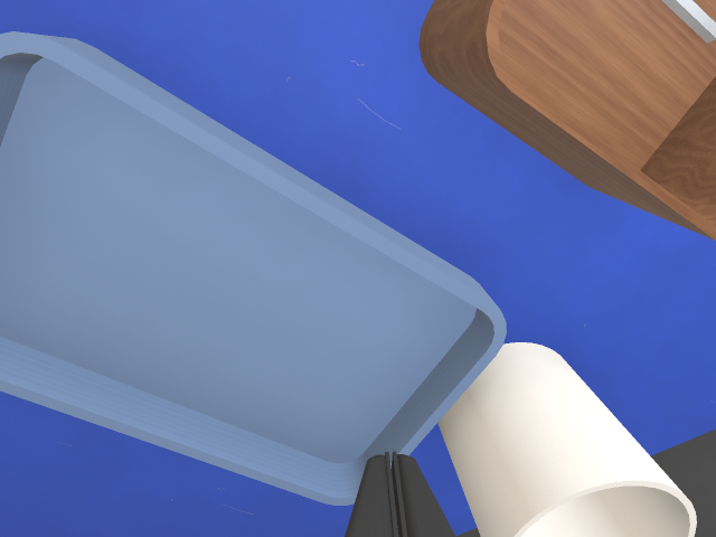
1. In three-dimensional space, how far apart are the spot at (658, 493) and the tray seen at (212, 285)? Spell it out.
Two hundred thirty-eight millimetres
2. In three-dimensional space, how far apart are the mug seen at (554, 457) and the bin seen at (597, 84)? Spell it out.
One hundred sixty-eight millimetres
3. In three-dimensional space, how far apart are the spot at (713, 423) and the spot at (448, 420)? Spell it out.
Two hundred seven millimetres
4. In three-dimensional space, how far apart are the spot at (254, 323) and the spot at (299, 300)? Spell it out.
Twenty-seven millimetres
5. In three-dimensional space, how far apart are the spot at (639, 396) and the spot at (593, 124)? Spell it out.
One hundred eighty-eight millimetres
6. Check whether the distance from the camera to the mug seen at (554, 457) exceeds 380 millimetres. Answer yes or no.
No
